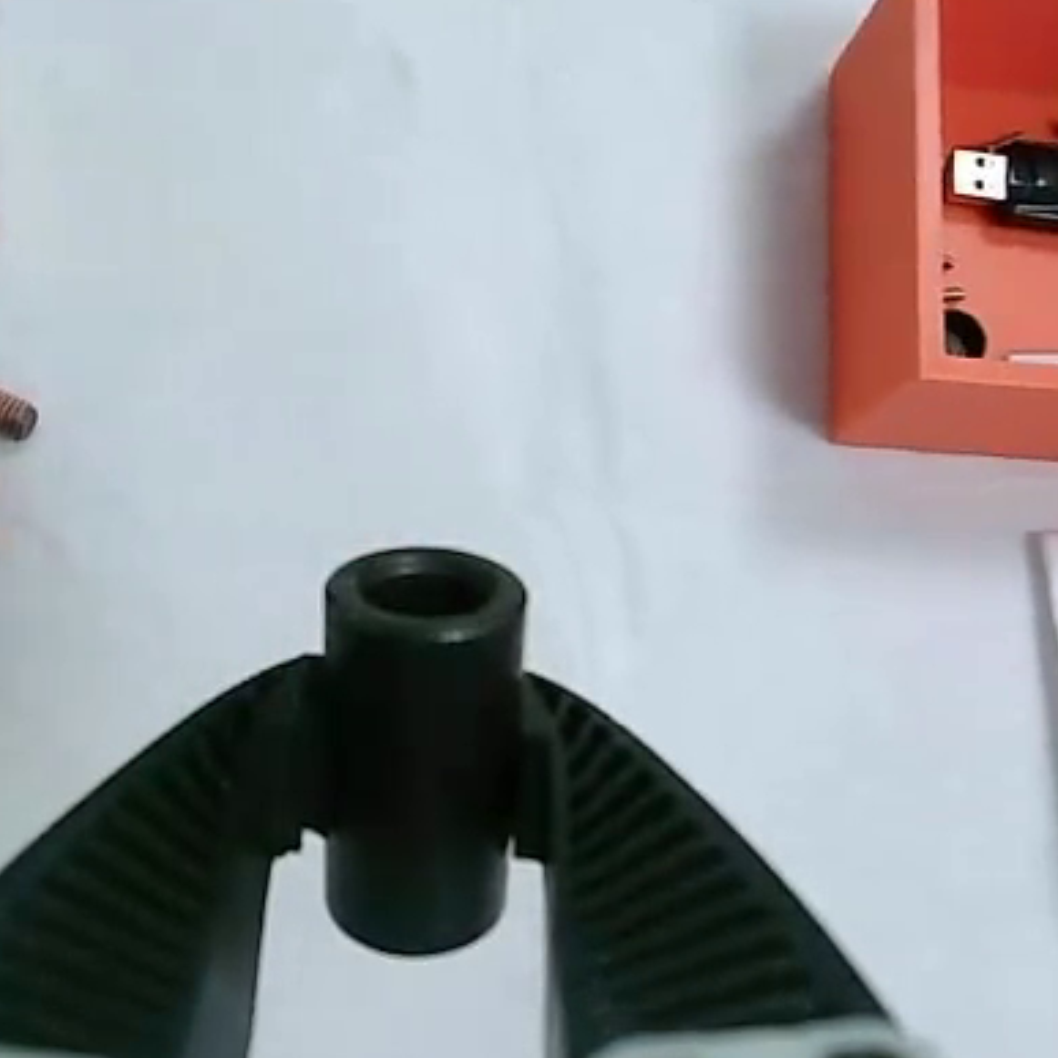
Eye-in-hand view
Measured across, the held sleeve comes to 20 mm.
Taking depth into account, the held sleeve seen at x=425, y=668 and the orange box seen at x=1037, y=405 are 191 mm apart.
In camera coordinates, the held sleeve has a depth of 124 mm.
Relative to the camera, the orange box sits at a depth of 262 mm.
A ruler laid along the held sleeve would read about 46 mm.
